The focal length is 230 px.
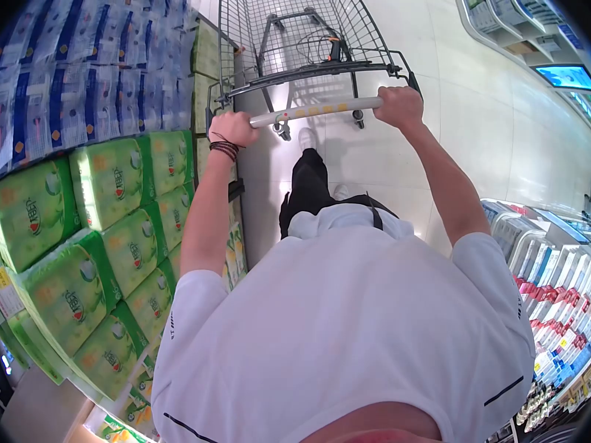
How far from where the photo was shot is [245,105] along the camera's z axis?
1.20 meters

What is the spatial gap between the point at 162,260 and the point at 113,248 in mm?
240

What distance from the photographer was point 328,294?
26.4 cm

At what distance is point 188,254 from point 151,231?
1.232 feet

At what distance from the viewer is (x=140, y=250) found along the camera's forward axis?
546 mm

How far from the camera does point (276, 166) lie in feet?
4.77

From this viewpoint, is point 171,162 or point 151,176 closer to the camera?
point 151,176

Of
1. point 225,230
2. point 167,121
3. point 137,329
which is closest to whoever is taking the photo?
point 225,230

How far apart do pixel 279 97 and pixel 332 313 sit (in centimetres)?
135.5

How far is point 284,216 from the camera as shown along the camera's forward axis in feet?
2.21

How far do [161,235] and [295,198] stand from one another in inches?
18.75

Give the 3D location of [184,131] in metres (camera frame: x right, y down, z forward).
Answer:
(-0.412, -0.344, 0.731)

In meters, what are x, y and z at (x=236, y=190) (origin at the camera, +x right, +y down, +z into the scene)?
(-0.382, -0.206, 1.446)

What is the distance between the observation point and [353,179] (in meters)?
1.40

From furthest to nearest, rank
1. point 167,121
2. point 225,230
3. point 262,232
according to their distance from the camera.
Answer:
point 262,232
point 167,121
point 225,230

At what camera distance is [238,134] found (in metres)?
0.46

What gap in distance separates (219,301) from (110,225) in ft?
1.32

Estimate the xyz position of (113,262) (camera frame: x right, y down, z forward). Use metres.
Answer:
(-0.461, 0.100, 0.435)

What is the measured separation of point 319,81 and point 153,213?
1.18 meters

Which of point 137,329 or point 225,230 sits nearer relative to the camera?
point 225,230

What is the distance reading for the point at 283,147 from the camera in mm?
1395

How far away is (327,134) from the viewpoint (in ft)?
4.36

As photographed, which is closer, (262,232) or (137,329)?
(137,329)
